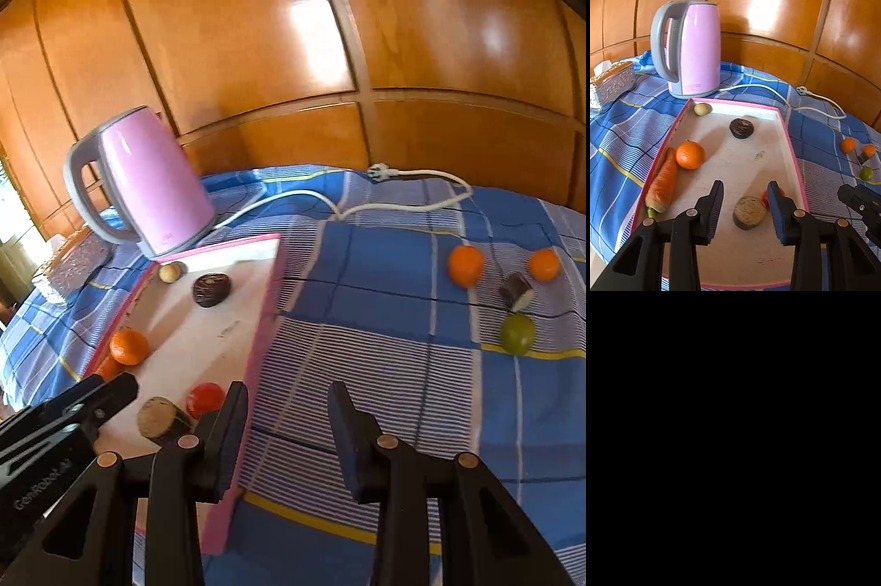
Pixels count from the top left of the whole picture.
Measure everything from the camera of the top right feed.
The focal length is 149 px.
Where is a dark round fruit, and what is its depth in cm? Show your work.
Location: (741, 128)
Edge pixels: (729, 125), (753, 132)
Size in the image = √((753 - 729)² + (132 - 125)²) = 25 px
Physical size ≈ 4.3 cm
Depth = focal length · physical size / size in the image = 149 · 4.3 / 25 = 25.6 cm
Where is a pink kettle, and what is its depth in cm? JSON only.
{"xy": [688, 47], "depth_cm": 24.2}
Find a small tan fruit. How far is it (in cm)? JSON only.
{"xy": [702, 109], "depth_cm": 27.7}
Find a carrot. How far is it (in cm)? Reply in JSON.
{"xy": [663, 182], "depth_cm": 14.7}
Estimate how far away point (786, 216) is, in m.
0.076
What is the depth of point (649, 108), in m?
0.290
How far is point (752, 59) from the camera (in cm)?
44.2
